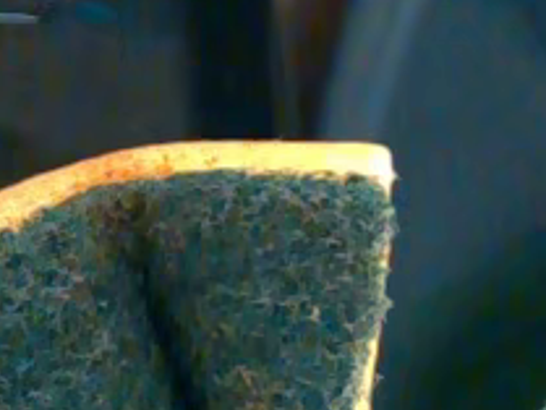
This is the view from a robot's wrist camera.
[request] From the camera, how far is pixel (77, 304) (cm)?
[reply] 7.7 centimetres.
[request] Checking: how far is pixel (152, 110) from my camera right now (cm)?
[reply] 16.1 centimetres.
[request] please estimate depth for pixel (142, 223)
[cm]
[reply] 8.1 centimetres.
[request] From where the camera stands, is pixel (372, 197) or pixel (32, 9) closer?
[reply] Pixel (372, 197).
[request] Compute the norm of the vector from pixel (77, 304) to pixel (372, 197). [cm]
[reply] 2.9 centimetres.
